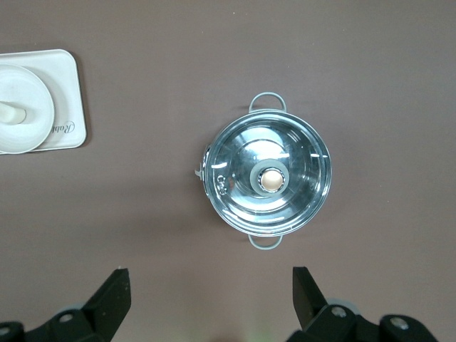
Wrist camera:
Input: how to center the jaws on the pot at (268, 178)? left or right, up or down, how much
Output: Just 0.080 meters to the right and 0.012 meters up.
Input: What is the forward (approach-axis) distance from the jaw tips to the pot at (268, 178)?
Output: That'd be 0.316 meters.
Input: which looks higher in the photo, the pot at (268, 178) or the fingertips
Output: In the photo, the pot at (268, 178) appears higher than the fingertips.
